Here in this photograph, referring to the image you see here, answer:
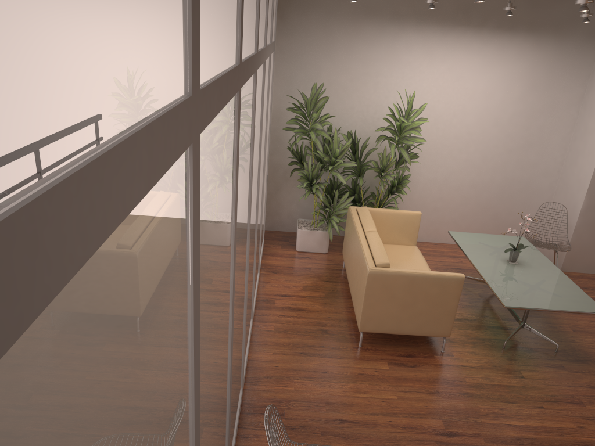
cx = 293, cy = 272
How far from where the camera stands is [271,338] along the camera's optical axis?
4.80m

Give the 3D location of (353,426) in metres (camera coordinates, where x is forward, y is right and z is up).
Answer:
(3.82, 0.44, -1.14)

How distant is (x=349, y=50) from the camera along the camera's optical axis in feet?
20.7

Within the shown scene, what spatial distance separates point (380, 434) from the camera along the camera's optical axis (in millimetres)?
3758

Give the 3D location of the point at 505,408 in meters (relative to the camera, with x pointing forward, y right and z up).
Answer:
(4.14, 1.71, -1.10)

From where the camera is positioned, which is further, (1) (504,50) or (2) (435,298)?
(1) (504,50)

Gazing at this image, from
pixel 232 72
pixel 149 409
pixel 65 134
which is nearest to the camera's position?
pixel 65 134

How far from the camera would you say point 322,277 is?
608 centimetres

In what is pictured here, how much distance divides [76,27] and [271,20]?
14.5 ft

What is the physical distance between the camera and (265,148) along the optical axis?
17.0 ft

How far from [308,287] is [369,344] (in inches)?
47.7

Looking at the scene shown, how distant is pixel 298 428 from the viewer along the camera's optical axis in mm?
3751

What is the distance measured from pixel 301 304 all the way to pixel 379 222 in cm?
144

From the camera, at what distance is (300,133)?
20.4ft

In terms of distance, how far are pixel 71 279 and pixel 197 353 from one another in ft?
3.00

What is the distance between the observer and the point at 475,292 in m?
6.03

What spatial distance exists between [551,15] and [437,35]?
1355 millimetres

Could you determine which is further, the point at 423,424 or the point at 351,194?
the point at 351,194

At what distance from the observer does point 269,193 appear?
23.3 ft

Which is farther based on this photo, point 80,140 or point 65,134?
point 80,140

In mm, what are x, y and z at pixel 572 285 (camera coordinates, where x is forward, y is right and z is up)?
(5060, 2745, -125)

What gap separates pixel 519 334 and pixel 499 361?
66cm

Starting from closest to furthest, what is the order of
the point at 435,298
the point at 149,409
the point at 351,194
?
1. the point at 149,409
2. the point at 435,298
3. the point at 351,194
